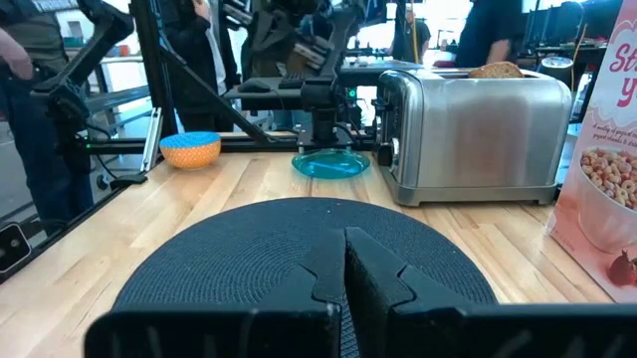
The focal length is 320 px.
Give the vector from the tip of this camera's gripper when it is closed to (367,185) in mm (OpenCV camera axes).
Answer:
(83, -10, 468)

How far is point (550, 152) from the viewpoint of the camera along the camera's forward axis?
1.533 ft

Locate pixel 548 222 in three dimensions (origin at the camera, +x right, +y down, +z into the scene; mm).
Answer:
(312, 56, 425)

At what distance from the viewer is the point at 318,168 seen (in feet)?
2.10

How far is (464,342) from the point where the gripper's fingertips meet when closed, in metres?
0.07

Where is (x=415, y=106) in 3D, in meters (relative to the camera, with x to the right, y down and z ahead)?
(0.140, -0.103, 0.449)

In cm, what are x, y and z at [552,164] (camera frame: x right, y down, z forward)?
(35.3, -2.4, 47.4)

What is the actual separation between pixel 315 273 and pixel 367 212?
1.389 ft

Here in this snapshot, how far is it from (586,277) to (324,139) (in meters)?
0.52

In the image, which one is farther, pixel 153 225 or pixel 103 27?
pixel 103 27

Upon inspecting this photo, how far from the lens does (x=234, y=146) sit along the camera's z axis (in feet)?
2.48

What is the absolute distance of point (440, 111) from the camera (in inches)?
17.62

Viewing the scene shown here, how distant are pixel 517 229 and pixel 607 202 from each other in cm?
11.8

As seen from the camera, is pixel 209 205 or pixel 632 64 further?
pixel 209 205

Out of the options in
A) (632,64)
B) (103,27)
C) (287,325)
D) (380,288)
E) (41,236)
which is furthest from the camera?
(103,27)

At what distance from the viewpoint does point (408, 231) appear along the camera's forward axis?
435 mm

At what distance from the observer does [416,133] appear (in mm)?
459

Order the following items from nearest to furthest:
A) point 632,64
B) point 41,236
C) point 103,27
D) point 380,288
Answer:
point 380,288
point 632,64
point 41,236
point 103,27

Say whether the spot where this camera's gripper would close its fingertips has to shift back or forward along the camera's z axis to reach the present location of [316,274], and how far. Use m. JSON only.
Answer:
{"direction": "back", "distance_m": 0.040}

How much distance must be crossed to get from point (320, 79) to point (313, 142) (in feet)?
0.46

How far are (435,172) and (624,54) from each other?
23.4 centimetres

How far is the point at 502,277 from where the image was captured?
0.35m

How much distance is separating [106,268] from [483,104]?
20.58 inches

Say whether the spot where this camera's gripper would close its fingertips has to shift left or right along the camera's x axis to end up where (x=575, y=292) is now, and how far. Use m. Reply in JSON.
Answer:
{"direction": "right", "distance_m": 0.258}

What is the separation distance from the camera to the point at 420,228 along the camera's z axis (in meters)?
0.44

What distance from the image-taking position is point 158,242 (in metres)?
0.41

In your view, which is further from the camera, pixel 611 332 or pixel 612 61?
pixel 612 61
